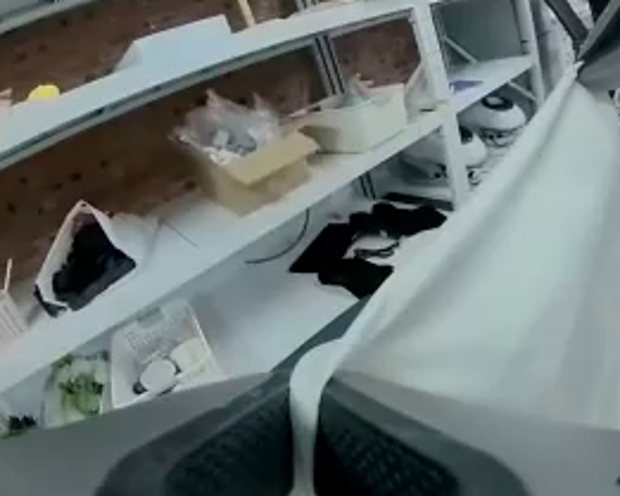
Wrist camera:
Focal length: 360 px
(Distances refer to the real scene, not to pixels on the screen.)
For the log: distance between pixel column 129, row 283 and pixel column 488, row 13? about 2.19m
For the log: distance between pixel column 84, row 274 and pixel column 521, row 110? about 2.06m
For the log: distance between pixel column 53, row 36 and pixel column 450, row 55? about 2.11m
